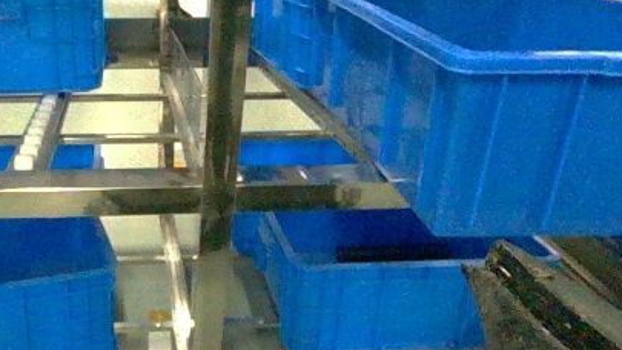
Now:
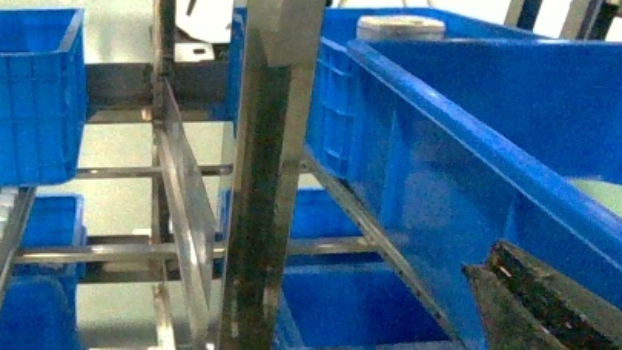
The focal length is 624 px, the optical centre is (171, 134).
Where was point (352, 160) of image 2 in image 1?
[312, 71]
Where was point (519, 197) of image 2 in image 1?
[394, 43]
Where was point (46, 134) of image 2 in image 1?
[80, 51]
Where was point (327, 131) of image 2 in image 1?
[295, 53]
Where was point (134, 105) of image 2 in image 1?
[144, 53]
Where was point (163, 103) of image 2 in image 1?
[168, 50]
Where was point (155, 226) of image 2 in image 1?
[162, 164]
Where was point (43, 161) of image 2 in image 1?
[77, 72]
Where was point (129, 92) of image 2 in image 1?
[140, 43]
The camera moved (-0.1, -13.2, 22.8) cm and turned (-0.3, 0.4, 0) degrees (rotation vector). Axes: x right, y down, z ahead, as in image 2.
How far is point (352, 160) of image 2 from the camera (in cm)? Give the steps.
In image 1: (312, 71)
Lens distortion: small
With the camera's turn undone = (312, 71) rotated by (0.3, -0.4, 0) degrees = (308, 68)
Parallax in y = 68 - 160 = -92 px
Pixels from centre = 68 - 134 = -66 px
Depth = (focal length · move down - pixels from centre · move ahead) / parallax = (624 · (-13.2) - (-66) · 22.8) / (-92) = (-8236.8 - (-1504.8)) / (-92) = -6732 / (-92) = 73.2 cm
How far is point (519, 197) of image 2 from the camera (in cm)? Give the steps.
In image 1: (394, 43)
Lens distortion: small
With the camera's turn undone = (394, 43) rotated by (0.3, -0.4, 0) degrees = (389, 40)
Parallax in y = 40 - 197 = -157 px
Pixels from centre = 40 - 134 = -94 px
Depth = (focal length · move down - pixels from centre · move ahead) / parallax = (624 · (-13.2) - (-94) · 22.8) / (-157) = (-8236.8 - (-2143.2)) / (-157) = -6093.6 / (-157) = 38.8 cm
